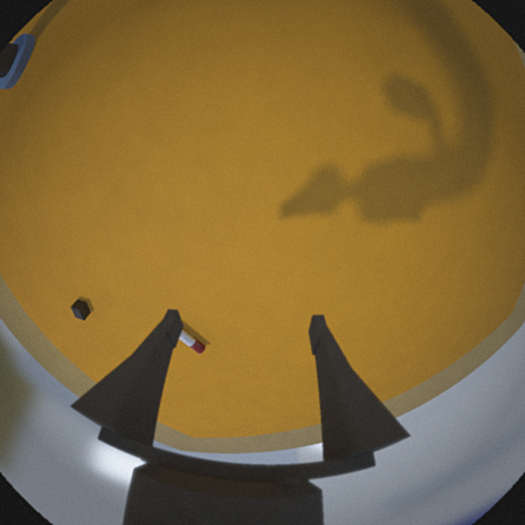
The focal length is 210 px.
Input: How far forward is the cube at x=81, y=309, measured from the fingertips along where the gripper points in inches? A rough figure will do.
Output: 3 inches
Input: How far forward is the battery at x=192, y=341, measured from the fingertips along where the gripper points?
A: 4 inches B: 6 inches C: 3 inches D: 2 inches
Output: C
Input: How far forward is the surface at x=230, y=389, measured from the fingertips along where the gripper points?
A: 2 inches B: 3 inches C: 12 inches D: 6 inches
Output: B
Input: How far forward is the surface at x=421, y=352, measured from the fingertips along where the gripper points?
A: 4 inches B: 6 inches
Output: A
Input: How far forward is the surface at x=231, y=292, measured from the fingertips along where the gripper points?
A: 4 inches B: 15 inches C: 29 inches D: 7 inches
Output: A
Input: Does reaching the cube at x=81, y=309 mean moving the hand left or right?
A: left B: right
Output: A
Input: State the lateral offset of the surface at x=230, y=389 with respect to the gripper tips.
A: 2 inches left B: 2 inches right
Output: A
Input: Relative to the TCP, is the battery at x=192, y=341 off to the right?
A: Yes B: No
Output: B
